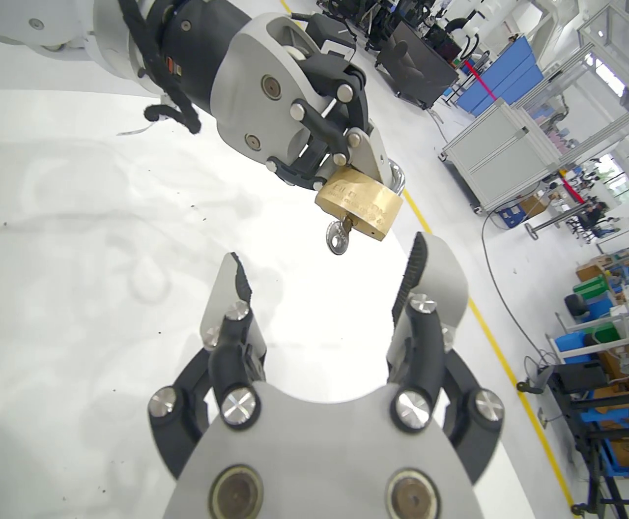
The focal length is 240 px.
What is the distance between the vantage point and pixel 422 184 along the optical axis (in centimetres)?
252.4

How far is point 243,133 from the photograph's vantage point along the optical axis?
0.14 metres

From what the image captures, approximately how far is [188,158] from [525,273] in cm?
360.1

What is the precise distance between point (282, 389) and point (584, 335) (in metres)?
3.32

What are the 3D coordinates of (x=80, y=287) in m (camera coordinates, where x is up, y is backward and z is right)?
(-0.043, -0.202, -0.237)

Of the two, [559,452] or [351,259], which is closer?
[351,259]

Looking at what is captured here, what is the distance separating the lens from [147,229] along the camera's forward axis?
25.8cm

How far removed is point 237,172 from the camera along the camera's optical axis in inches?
14.37

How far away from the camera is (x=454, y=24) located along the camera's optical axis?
9.811 feet

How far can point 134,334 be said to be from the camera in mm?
208

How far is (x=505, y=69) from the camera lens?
535.7 centimetres

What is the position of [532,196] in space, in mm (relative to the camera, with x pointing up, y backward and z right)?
(601, -2982, 2661)

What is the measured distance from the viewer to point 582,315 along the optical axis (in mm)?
3011

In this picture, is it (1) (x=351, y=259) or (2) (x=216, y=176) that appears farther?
(1) (x=351, y=259)

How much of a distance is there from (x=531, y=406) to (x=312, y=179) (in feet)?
7.85

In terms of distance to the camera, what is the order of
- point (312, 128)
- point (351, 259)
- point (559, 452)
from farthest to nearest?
1. point (559, 452)
2. point (351, 259)
3. point (312, 128)

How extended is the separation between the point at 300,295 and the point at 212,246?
13.1 centimetres
